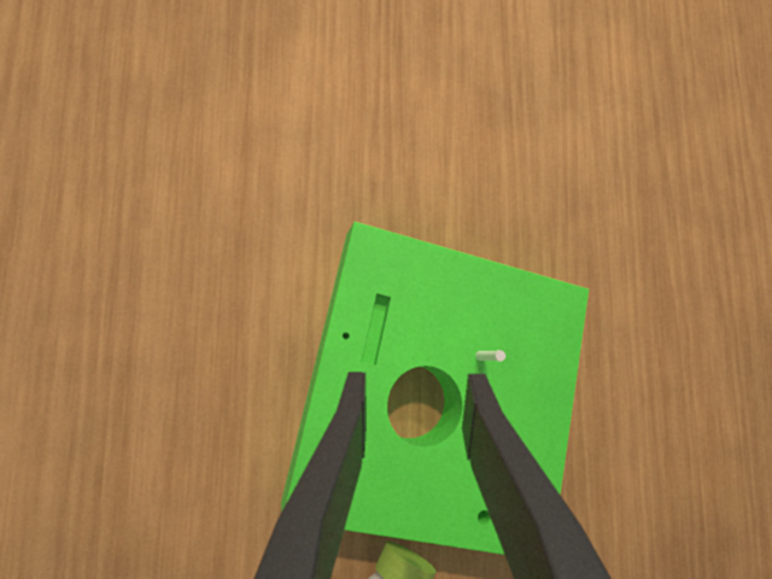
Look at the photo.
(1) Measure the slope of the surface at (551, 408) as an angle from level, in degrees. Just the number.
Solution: 0
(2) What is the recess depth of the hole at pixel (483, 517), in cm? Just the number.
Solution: 1
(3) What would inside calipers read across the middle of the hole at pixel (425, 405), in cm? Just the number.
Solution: 5
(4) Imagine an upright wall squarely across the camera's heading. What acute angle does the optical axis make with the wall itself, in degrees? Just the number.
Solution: 16
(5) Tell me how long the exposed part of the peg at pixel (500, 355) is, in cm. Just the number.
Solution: 3
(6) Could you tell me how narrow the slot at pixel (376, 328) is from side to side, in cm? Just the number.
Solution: 1
